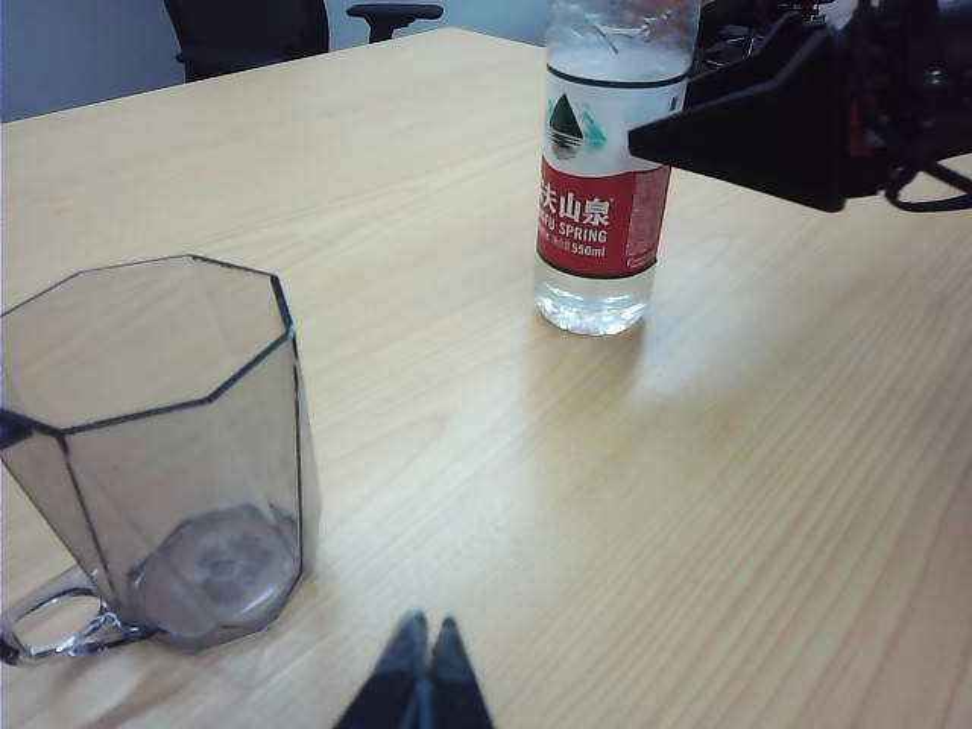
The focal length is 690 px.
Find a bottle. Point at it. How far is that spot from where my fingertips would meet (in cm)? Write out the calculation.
Where the fingertips would meet: at (431, 642), depth ≈ 9.5 cm
Bottle: at (618, 53), depth ≈ 27.5 cm
Ahead = object depth - fingertip depth = 27.5 - 9.5 = 18.0 cm
Right of the fingertips ≈ 5.7 cm
Down from the fingertips ≈ -16.2 cm
Total distance = √(ahead² + right² + down²) = √(18.0² + 5.7² + (-16.2)²) = 24.9 cm
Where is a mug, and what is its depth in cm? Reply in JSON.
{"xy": [157, 426], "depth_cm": 15.6}
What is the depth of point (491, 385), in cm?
32.9
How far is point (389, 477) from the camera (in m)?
0.280
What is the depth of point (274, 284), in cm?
20.0
